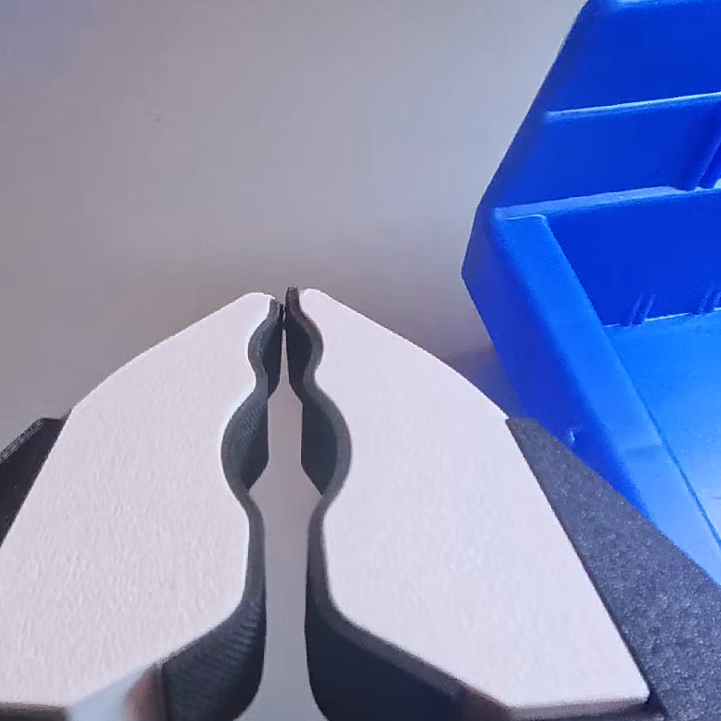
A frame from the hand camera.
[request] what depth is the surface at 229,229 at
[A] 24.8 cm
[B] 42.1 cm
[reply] A
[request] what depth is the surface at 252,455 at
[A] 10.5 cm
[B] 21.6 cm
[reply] A
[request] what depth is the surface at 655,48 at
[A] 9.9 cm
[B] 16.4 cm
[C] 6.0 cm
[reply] B
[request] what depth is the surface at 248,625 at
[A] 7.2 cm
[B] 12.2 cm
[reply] A
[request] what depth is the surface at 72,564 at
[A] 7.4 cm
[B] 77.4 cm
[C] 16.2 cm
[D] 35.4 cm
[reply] A
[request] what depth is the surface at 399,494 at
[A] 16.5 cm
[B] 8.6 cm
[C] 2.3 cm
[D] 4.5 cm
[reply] B
